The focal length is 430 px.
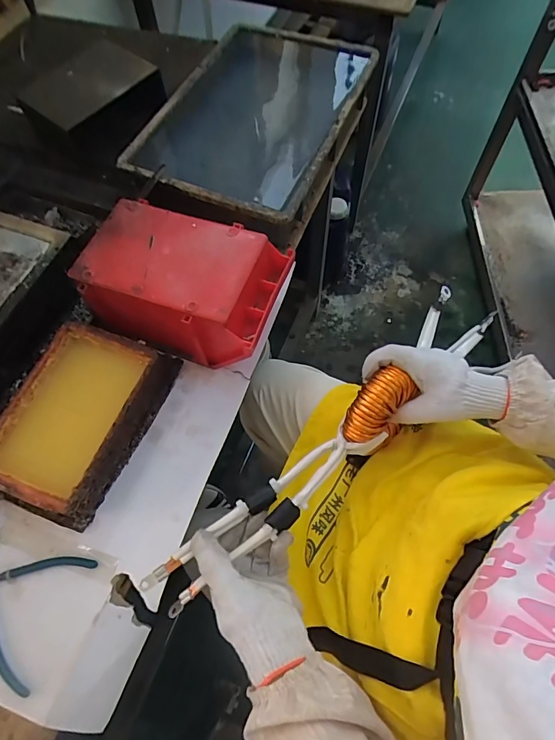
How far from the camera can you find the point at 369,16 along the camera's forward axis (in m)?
1.293

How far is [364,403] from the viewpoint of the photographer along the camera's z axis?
0.454m

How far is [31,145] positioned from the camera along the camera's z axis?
84.4cm

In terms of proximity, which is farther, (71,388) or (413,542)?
(71,388)

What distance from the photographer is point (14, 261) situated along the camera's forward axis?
562 mm

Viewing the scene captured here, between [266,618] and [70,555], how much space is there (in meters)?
0.246

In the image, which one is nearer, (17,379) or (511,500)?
(511,500)

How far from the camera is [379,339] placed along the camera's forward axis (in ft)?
4.942

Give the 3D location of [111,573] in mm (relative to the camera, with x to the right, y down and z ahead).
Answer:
(-180, 220, 466)

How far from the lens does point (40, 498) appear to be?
43.9 centimetres

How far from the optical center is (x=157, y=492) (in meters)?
0.494

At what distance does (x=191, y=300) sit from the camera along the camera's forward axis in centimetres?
47.7

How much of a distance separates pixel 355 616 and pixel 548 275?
1.459m

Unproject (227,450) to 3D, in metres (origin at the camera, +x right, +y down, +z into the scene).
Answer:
(-0.153, 0.246, 1.313)

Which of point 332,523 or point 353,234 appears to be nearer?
point 332,523

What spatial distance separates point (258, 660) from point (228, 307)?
330 millimetres

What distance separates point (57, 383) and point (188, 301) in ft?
0.645

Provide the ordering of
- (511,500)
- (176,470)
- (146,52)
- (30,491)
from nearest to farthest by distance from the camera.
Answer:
(511,500), (30,491), (176,470), (146,52)

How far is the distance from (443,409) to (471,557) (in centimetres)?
14.4

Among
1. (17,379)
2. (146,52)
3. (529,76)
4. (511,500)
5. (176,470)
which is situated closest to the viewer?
(511,500)

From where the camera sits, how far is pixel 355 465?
53.7 centimetres

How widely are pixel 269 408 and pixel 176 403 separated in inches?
5.39

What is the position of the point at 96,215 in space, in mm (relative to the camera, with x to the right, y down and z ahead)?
(-299, -255, 708)
